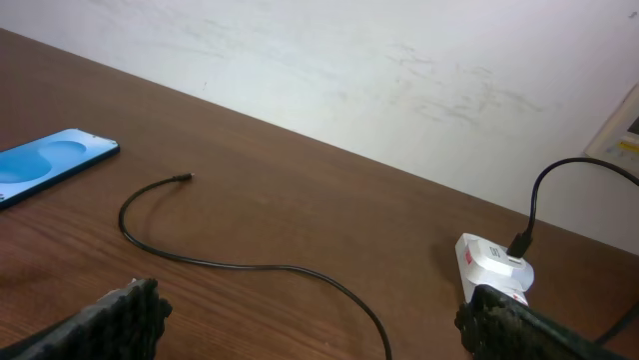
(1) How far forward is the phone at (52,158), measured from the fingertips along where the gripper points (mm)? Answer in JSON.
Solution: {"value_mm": 269}
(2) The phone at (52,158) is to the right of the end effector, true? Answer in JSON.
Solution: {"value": false}
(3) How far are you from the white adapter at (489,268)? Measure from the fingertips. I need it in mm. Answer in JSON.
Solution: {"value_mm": 314}
